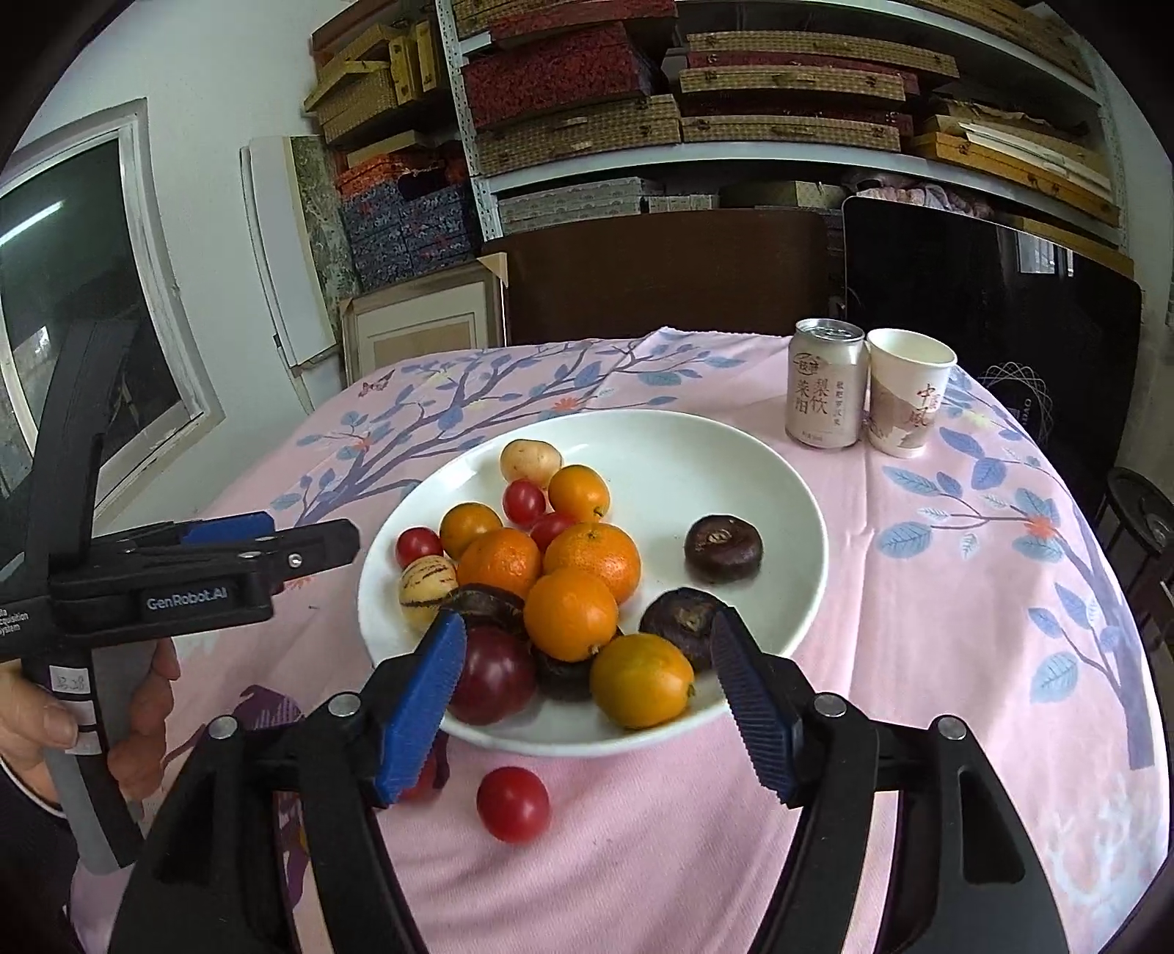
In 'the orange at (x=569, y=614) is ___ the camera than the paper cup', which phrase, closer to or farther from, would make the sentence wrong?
Farther from

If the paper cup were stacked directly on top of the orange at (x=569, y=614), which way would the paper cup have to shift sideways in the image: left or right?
Left

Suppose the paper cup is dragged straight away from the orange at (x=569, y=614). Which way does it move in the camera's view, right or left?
Right

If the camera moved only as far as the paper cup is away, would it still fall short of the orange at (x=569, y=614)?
No

